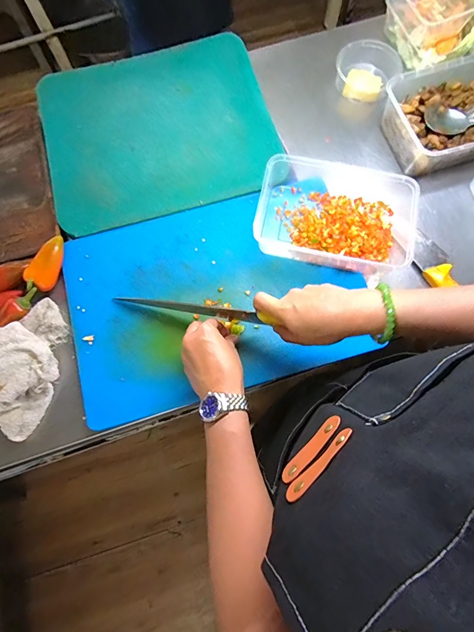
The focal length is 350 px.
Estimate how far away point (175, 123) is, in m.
0.603
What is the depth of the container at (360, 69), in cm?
63.8
